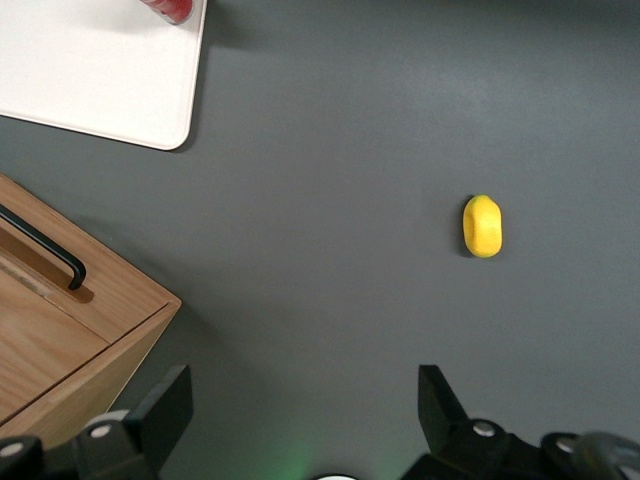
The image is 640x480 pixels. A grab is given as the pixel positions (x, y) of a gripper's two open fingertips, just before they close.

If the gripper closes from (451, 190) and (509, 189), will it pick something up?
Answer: No

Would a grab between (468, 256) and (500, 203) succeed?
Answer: Yes

